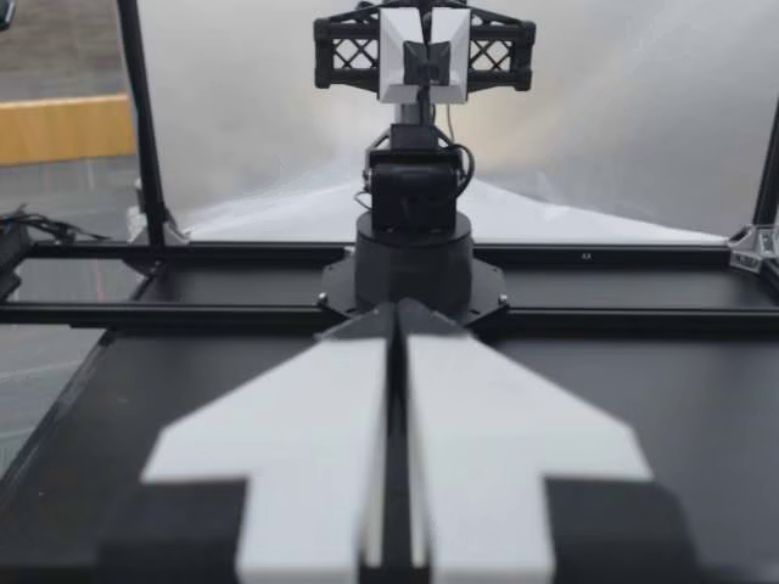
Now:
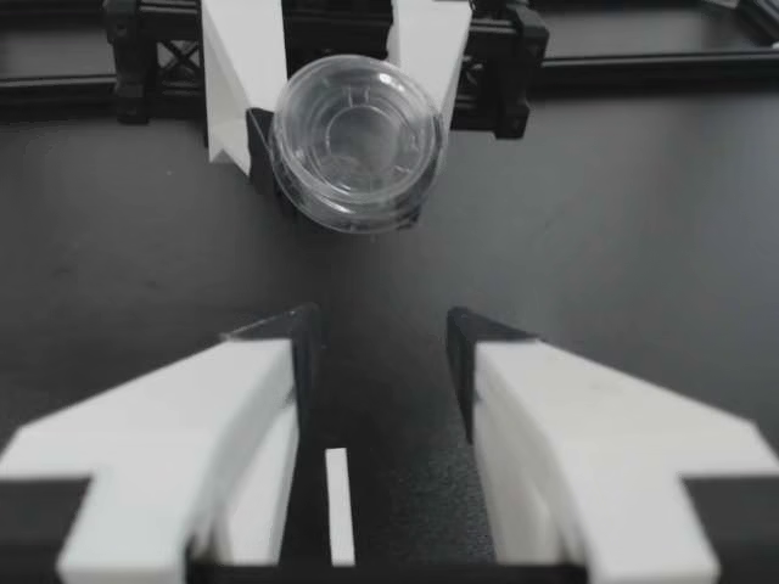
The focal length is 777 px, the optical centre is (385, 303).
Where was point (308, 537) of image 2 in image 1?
out of view
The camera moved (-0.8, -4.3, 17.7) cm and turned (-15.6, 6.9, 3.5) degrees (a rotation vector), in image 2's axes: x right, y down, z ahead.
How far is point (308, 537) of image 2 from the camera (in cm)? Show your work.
Match in image 1: out of view, so can't triangulate
Depth by eye ≈ 31.8 cm
